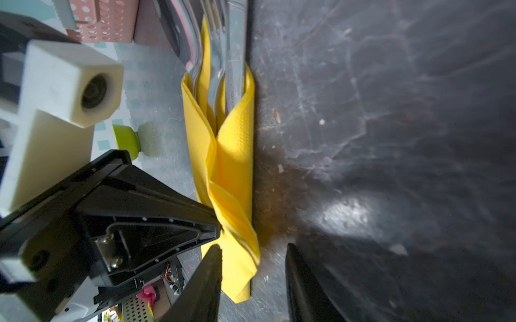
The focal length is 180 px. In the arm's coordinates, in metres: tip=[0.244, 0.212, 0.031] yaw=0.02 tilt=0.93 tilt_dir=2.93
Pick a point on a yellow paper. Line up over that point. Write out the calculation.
Yellow paper: pixel (221, 156)
Going straight down, the gripper lands at: (278, 239)
Offset right in the image ≈ -0.029 m
Offset up in the image ≈ 0.045 m
Image right, in the arm's axes = (cos(yaw), sin(yaw)) = (cos(0.02), sin(0.02)) = (1.000, 0.020)
Image up, in the arm's axes = (-sin(yaw), cos(yaw)) = (-0.020, 1.000)
Move = offset right · image right + offset up · image up = -0.029 · (1.000, 0.020) + 0.045 · (-0.020, 1.000) = (-0.030, 0.044) m
New position = tip + move = (0.244, 0.212) + (-0.030, 0.044) = (0.214, 0.256) m
Length of the move = √((-0.030)² + 0.044²) = 0.053 m
Lined up before the move (within 0.02 m)? 0.053 ≥ 0.02, so no
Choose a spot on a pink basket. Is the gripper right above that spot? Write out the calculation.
Pink basket: pixel (104, 18)
Going straight down, the gripper lands at: (278, 239)
Offset right in the image ≈ -0.282 m
Offset up in the image ≈ 0.171 m
Image right, in the arm's axes = (cos(yaw), sin(yaw)) = (cos(0.02), sin(0.02)) = (1.000, 0.020)
Image up, in the arm's axes = (-sin(yaw), cos(yaw)) = (-0.020, 1.000)
Move = offset right · image right + offset up · image up = -0.282 · (1.000, 0.020) + 0.171 · (-0.020, 1.000) = (-0.285, 0.165) m
New position = tip + move = (0.244, 0.212) + (-0.285, 0.165) = (-0.041, 0.377) m
Length of the move = √((-0.285)² + 0.165²) = 0.329 m
Lined up (within 0.02 m)? 0.329 ≥ 0.02, so no
